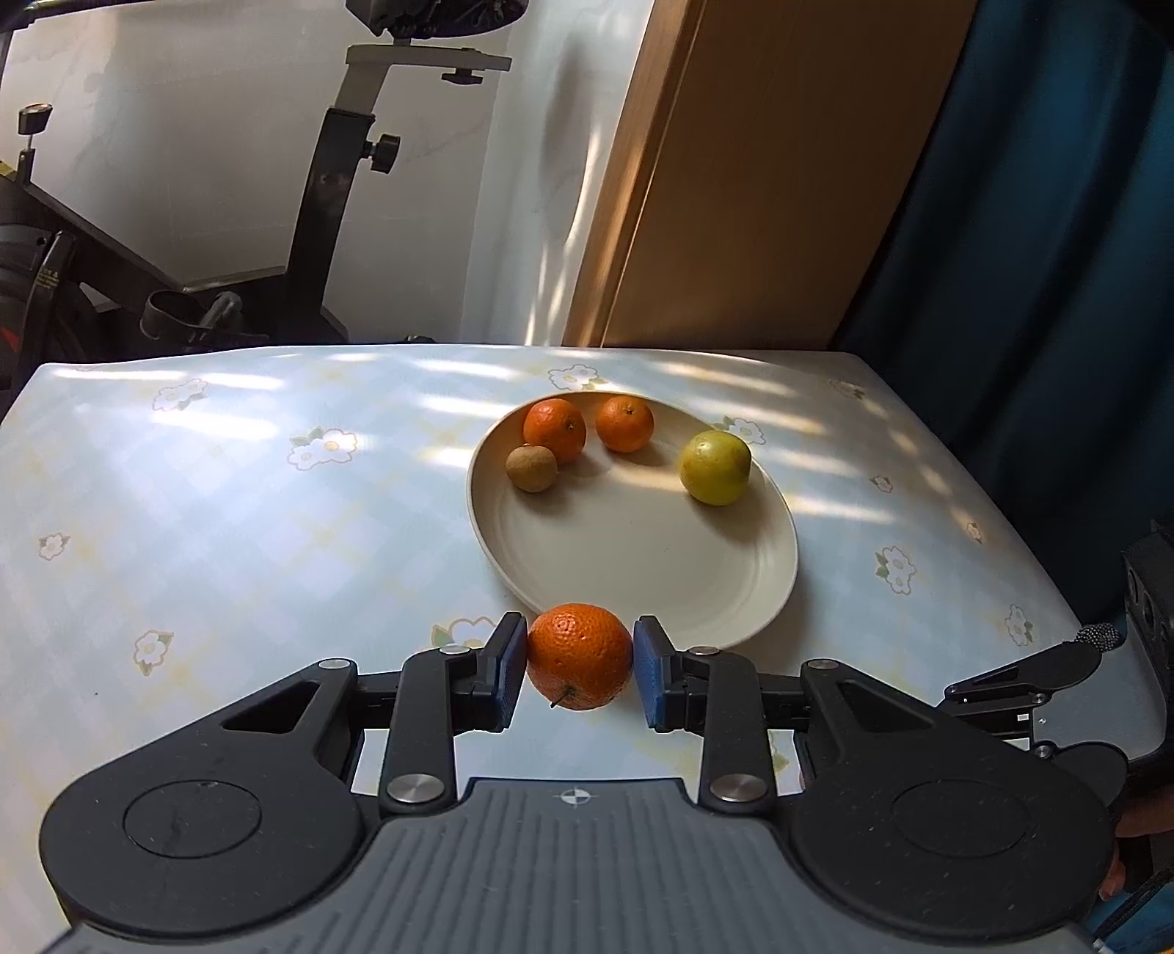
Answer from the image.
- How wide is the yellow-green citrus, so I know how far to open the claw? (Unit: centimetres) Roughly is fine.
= 5
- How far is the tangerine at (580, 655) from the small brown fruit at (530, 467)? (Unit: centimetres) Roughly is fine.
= 18
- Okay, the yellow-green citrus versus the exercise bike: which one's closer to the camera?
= yellow-green citrus
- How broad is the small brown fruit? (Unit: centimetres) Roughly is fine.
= 3
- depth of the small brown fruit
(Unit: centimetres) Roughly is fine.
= 31
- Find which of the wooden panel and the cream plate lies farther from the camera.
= wooden panel
